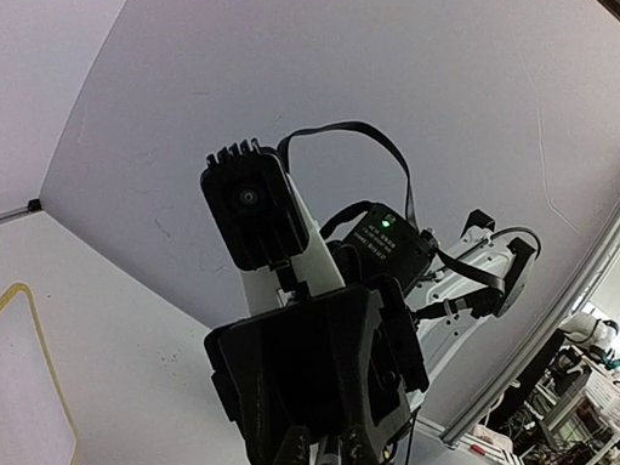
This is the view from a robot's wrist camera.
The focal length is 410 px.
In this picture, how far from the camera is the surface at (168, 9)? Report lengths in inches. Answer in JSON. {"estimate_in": 27.2}
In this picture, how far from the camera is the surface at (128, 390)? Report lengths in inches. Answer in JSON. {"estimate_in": 20.5}
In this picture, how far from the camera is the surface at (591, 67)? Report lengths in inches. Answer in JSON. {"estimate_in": 24.2}
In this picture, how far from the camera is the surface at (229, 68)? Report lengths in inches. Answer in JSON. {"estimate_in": 27.7}
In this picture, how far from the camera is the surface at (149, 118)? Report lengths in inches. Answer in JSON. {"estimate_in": 29.2}
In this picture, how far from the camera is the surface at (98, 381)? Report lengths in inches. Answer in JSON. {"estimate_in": 19.6}
